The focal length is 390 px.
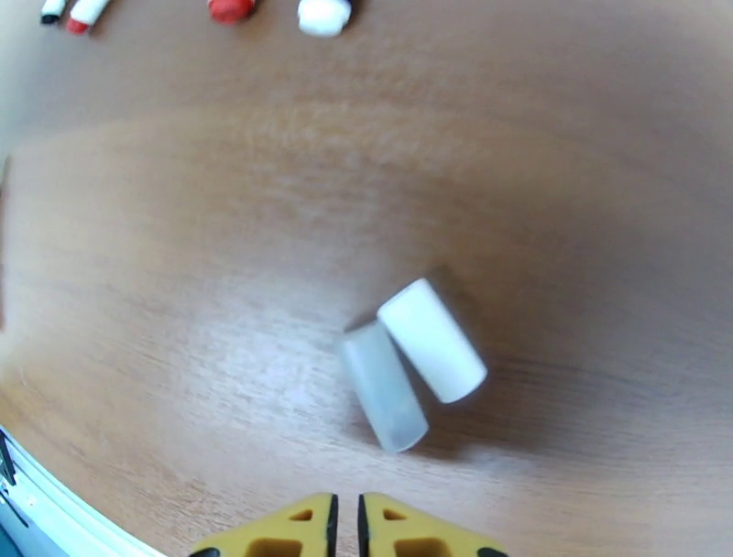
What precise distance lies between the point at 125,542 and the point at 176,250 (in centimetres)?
20.8

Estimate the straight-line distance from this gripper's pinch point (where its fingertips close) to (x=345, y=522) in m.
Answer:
0.06

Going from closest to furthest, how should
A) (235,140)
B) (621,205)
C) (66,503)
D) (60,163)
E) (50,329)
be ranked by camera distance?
(621,205), (235,140), (60,163), (50,329), (66,503)

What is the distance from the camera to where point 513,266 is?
0.10 m

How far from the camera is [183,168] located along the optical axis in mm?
117

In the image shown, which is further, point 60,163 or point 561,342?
point 60,163

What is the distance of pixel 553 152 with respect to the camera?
91 mm

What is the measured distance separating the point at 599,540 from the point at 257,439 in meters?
0.15

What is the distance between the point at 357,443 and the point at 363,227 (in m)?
0.07

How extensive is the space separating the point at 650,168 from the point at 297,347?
0.415ft

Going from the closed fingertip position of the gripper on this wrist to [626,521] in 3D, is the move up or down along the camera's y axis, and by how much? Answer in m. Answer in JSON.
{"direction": "down", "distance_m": 0.040}

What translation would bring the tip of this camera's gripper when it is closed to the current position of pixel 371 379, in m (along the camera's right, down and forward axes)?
(0.002, -0.028, 0.021)

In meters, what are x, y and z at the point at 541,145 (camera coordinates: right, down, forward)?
(0.052, -0.046, 0.091)

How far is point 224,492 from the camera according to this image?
0.14m

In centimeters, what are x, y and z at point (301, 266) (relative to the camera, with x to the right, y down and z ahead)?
(-1.6, -1.2, 11.5)

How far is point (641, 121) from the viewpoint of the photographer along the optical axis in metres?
0.08

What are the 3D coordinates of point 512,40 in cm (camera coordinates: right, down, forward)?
(4.6, -7.9, 8.5)

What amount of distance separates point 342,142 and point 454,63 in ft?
0.14

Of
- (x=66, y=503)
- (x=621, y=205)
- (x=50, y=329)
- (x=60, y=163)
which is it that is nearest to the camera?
(x=621, y=205)

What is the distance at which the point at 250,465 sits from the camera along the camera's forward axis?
13.6 cm

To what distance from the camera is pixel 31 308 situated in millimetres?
156

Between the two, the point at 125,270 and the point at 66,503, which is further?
the point at 66,503

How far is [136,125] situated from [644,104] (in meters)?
0.18

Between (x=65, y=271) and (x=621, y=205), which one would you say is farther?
(x=65, y=271)

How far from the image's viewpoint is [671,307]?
91 mm

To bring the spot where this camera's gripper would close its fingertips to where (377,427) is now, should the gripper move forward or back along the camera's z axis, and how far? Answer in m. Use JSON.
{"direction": "forward", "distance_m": 0.023}

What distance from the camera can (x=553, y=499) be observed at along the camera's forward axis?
0.11 meters
